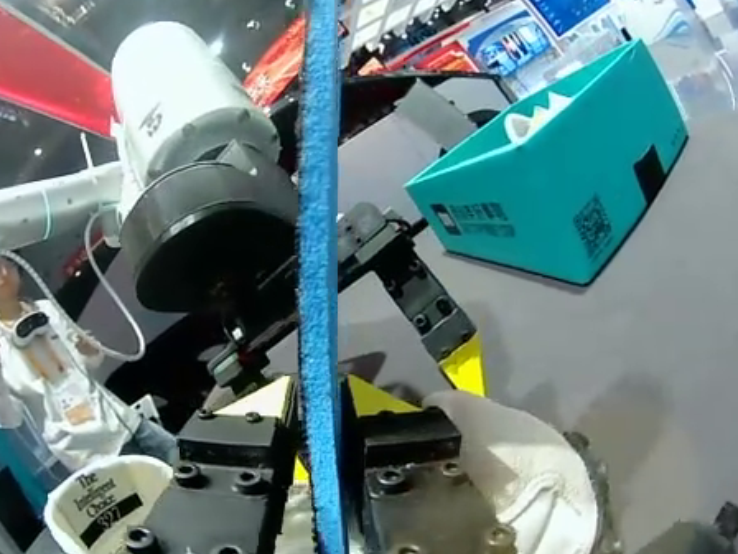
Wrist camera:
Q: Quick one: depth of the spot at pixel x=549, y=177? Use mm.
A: 249 millimeters.
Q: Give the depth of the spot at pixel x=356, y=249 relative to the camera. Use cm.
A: 15 centimeters.
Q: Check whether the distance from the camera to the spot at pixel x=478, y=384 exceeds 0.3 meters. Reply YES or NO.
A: NO.
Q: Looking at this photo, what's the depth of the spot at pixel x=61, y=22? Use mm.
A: 2461 millimeters.
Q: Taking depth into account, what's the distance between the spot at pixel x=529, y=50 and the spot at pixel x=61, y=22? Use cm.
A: 842 centimeters.
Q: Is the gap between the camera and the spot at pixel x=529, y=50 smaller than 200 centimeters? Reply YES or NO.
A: NO.
